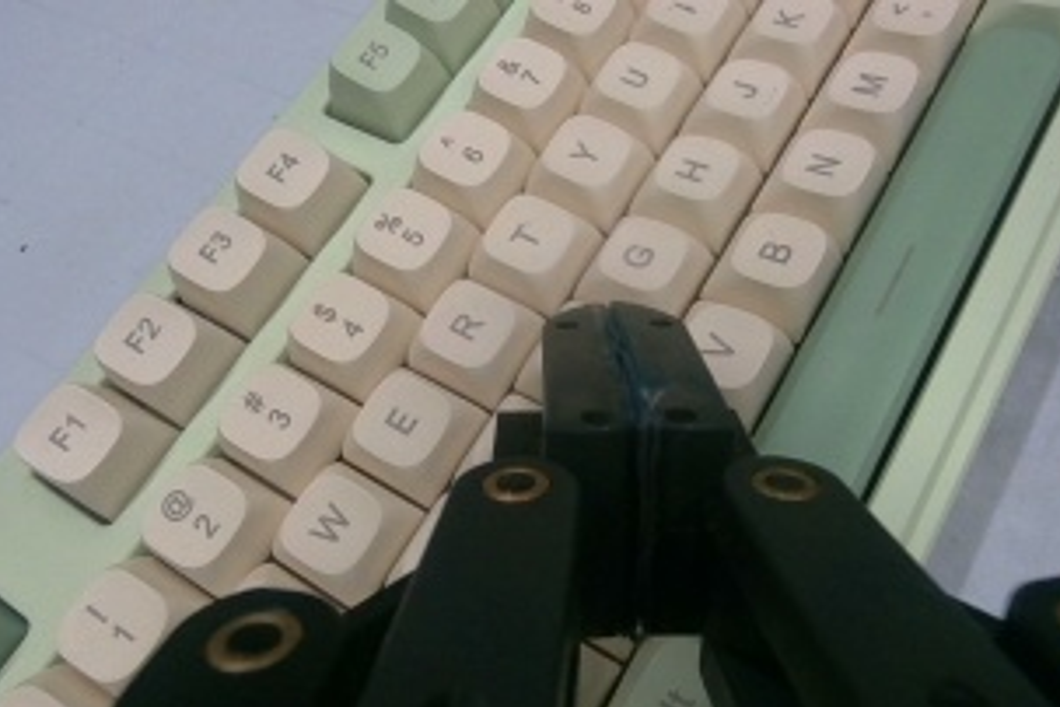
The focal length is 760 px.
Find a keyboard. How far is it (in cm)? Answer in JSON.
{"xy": [792, 169], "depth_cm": 12.5}
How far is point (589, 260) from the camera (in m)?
0.129
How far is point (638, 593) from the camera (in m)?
0.089
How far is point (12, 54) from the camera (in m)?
0.230
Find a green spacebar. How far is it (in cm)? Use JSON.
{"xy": [851, 376], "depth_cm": 11.1}
